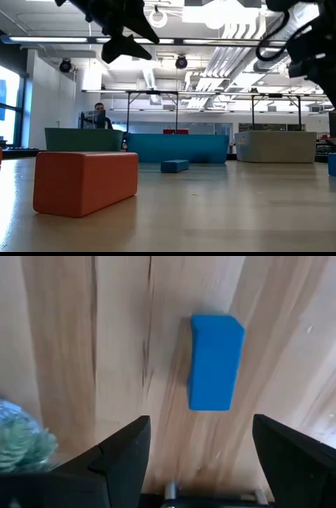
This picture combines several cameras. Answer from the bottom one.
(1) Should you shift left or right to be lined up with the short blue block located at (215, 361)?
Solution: right
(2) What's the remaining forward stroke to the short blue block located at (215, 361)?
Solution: Around 4.7 centimetres forward.
